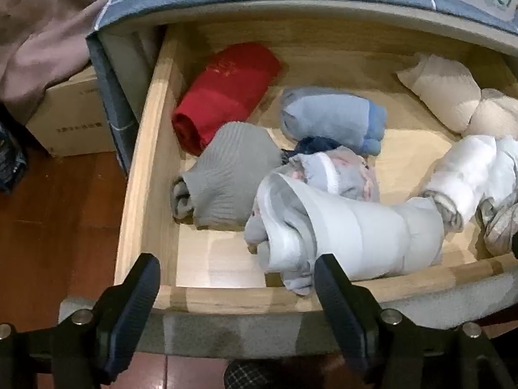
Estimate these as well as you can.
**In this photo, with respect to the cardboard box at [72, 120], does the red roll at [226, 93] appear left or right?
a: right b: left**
a

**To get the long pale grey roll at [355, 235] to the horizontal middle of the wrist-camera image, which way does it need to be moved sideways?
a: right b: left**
b

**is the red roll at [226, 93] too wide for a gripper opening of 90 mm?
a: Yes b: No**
b

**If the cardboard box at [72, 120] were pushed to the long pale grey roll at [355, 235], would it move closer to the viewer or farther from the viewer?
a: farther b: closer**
b

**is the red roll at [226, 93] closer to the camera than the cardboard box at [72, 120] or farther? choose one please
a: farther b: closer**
b

